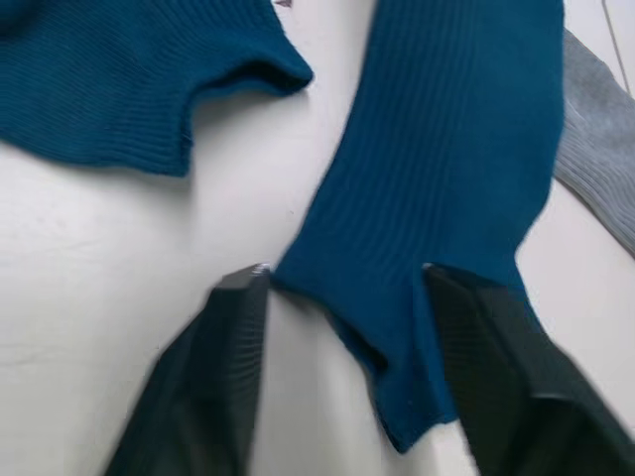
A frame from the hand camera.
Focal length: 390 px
* **the fabric at column 446, row 178 observed depth:** 0.121 m
* **lens-to-pixel column 211, row 78 distance:** 0.096 m
* **distance from pixel column 4, row 320 to the fabric at column 446, row 178:** 0.117 m
* **nearest pick (pixel column 213, row 169, pixel column 585, row 38):** pixel column 213, row 169
* **pixel column 97, row 188 camera range:** 0.087 m
* **pixel column 170, row 58 depth value:** 0.095 m
* **pixel column 4, row 320 depth:** 0.075 m
